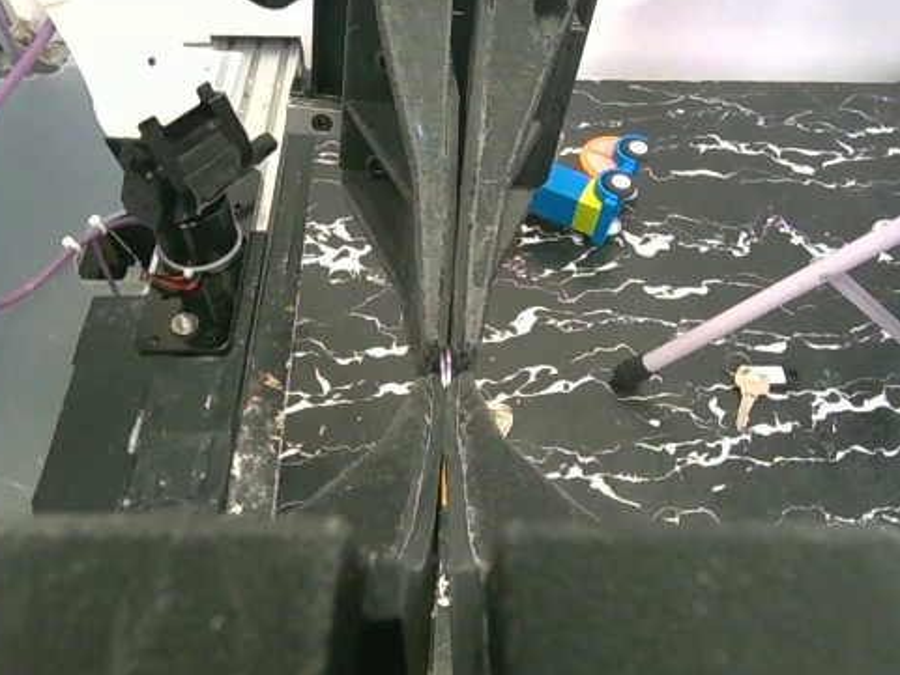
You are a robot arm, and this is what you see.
gripper lateral delta to the small pale key at pixel <753, 387> - Right 218 millimeters
the music stand at pixel <829, 275> side relative to gripper (left/right) - Right
the music stand at pixel <829, 275> forward offset from fingertips along the gripper's axis - 207 millimeters
